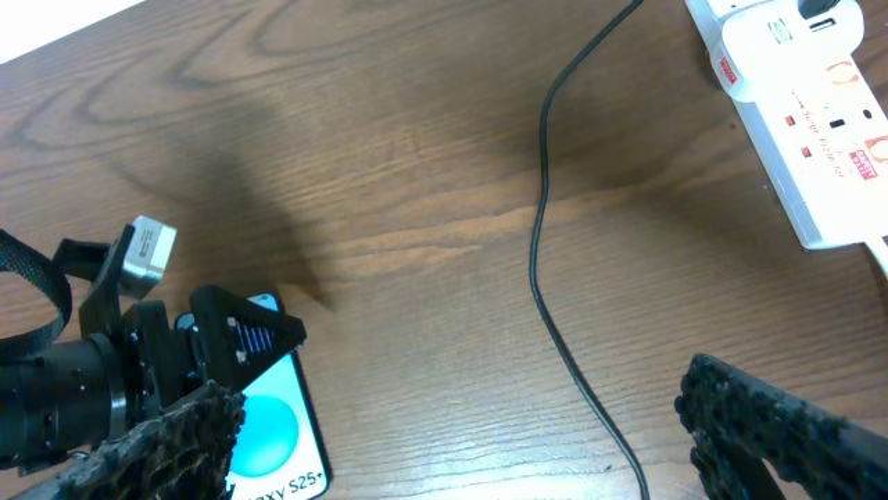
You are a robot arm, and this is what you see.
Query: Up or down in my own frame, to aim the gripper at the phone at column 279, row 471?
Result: Down
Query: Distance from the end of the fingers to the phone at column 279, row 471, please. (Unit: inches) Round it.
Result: About 12 inches
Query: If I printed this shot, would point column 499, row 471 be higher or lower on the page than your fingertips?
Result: Lower
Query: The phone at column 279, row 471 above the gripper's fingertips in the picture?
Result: No
